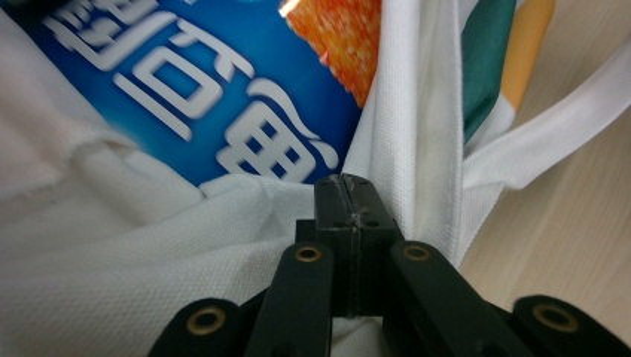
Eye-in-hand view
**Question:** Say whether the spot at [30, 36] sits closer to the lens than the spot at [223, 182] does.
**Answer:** No.

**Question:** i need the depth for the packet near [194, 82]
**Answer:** 11 centimetres.

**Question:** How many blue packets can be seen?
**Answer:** One

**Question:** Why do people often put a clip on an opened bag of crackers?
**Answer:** It keeps moist air out so the crackers stay crisp for longer.

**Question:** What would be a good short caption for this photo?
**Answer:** Gripper reaching toward a snack packet in white cloth

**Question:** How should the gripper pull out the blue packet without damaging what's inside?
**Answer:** Grip it gently by an edge and ease it clear of the white fabric without squeezing the middle.

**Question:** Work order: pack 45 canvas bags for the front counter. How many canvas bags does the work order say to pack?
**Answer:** 45 bags

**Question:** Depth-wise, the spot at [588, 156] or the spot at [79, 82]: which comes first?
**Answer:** The spot at [79, 82].

